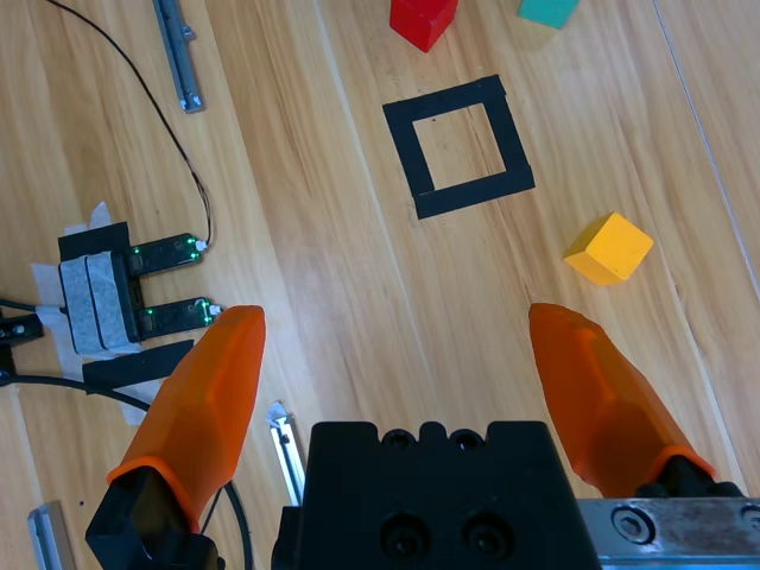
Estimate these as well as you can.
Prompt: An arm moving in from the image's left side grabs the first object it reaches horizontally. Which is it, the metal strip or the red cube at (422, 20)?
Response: the metal strip

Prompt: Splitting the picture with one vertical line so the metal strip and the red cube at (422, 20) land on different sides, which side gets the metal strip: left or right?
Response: left

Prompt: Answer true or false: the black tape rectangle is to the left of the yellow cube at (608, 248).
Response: true

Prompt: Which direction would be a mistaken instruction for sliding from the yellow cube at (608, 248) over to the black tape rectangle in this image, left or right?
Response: right

